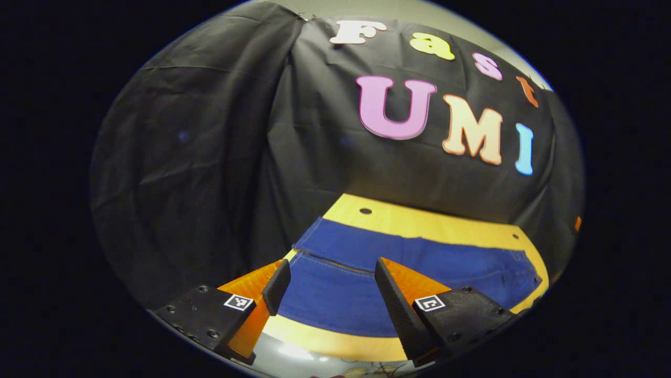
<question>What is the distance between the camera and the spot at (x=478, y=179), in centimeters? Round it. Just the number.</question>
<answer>50</answer>
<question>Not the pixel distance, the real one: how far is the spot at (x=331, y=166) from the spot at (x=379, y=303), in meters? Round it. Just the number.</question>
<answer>0.58</answer>
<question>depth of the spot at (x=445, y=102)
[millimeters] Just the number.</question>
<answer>446</answer>
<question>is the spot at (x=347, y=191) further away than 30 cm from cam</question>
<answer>Yep.</answer>
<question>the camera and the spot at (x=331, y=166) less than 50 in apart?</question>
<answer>Yep.</answer>
